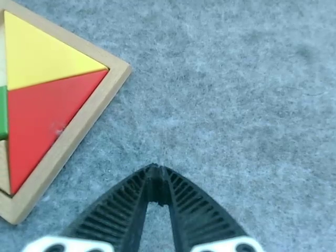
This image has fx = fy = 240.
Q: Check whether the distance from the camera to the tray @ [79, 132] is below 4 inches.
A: Nope.
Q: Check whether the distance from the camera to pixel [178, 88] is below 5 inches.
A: Nope.
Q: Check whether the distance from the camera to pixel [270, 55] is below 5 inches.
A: Nope.
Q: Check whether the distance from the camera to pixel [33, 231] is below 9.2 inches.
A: Yep.
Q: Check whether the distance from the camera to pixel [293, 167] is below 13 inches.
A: Yep.
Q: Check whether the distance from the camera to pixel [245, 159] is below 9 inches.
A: Yep.
